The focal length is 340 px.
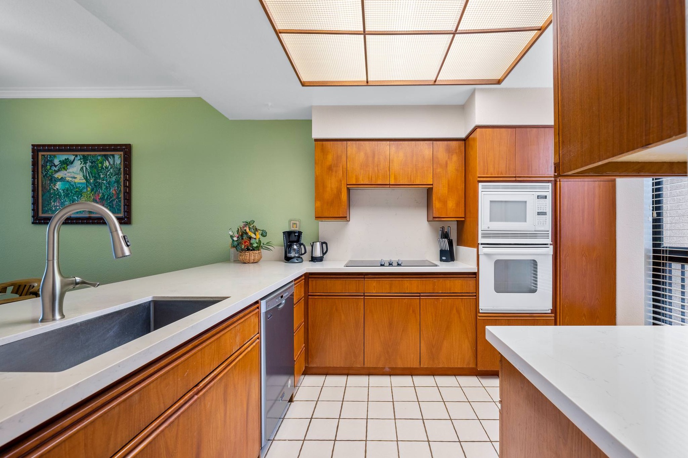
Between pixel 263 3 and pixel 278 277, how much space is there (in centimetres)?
154

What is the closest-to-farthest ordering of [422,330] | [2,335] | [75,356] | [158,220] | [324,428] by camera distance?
[2,335] < [75,356] < [324,428] < [422,330] < [158,220]

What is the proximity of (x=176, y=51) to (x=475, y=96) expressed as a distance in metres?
2.22

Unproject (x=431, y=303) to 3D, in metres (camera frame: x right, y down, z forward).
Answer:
(0.73, 0.62, 2.83)

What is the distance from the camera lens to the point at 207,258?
3.55 m

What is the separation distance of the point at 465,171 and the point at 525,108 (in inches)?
26.7

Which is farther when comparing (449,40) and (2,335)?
(449,40)

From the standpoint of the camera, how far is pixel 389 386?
2672 mm

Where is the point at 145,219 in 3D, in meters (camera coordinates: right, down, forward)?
(-2.07, -0.10, 3.53)

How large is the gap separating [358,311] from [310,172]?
1513 mm

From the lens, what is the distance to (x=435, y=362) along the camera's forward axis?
2818mm

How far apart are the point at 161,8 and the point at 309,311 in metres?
2.24

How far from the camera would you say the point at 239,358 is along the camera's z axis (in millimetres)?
1491

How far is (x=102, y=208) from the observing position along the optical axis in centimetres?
115

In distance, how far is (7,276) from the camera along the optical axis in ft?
11.6

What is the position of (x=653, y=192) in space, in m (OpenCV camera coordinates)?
(2.25, -0.27, 2.46)

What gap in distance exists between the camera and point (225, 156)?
11.6 ft

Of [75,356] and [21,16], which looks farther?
[21,16]

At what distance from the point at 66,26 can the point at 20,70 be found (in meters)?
1.18

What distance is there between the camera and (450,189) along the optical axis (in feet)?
10.1

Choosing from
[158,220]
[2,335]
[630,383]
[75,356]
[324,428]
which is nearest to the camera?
[630,383]

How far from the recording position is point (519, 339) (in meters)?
0.92

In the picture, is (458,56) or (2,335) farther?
(458,56)
